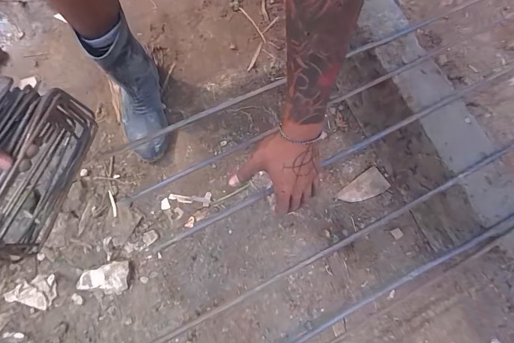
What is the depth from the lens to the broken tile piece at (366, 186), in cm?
72.2
